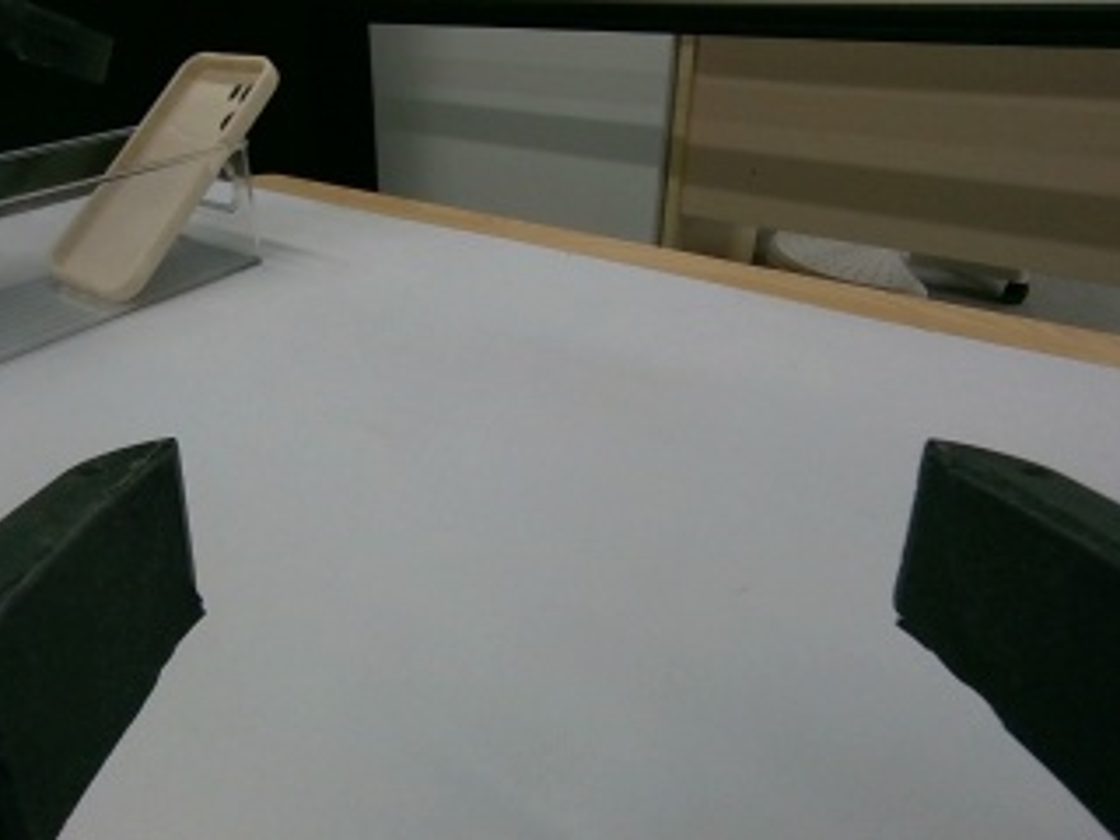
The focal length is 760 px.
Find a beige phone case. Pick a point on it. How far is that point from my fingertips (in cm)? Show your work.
Where the fingertips would meet: at (534, 478), depth: about 11.2 cm
Beige phone case: at (127, 222), depth: about 42.1 cm
Forward = object depth - fingertip depth = 42.1 - 11.2 = 30.9 cm
Right of the fingertips: about -20.1 cm
Down from the fingertips: about -12.0 cm
Distance = sqrt(forward^2 + right^2 + down^2) = sqrt(30.9^2 + (-20.1)^2 + (-12.0)^2) = 38.8 cm
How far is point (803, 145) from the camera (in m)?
1.320
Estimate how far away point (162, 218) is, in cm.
41.3
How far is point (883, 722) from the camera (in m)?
0.186
